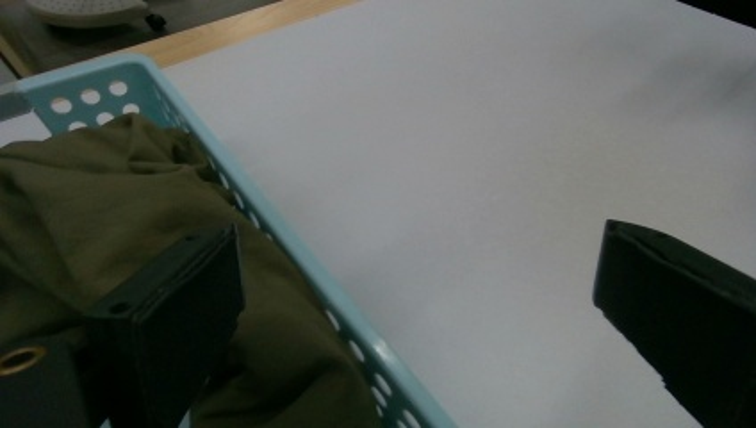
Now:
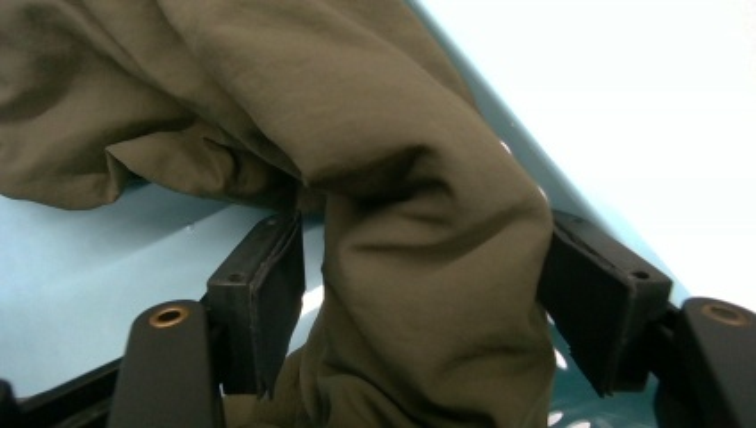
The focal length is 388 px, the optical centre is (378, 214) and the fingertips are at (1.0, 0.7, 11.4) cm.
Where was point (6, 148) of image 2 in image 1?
out of view
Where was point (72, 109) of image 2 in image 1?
out of view
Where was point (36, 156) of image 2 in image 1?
out of view
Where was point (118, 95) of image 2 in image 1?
[32, 306]
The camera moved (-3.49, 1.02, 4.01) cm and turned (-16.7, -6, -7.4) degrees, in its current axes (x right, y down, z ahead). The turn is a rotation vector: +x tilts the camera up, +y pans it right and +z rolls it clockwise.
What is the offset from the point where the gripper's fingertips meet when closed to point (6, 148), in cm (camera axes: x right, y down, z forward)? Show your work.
In image 1: out of view, so can't triangulate
Depth by eye ≈ 14.4 cm
Right of the camera = (x − centre x) × depth ÷ focal length = (6 − 378) × 14.4 ÷ 388 = -13.8 cm
Down from the camera = (y − centre y) × depth ÷ focal length = (148 − 214) × 14.4 ÷ 388 = -2.4 cm
From the fingertips = (right, down, depth) − fingertips = (-13.8, -2.4, 14.4) − (1.0, 0.7, 11.4) = (-14.8, -3.1, 3.0) cm
Between the fingers? no
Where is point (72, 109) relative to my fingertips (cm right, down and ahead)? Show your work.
In image 1: out of view, so can't triangulate
Depth by eye ≈ 13.2 cm
Right of the camera ≈ -10.6 cm
Down from the camera ≈ -3.6 cm
From the fingertips = (right, down, depth) − fingertips = (-10.6, -3.6, 13.2) − (1.0, 0.7, 11.4) = (-11.6, -4.3, 1.8) cm
Between the fingers? no
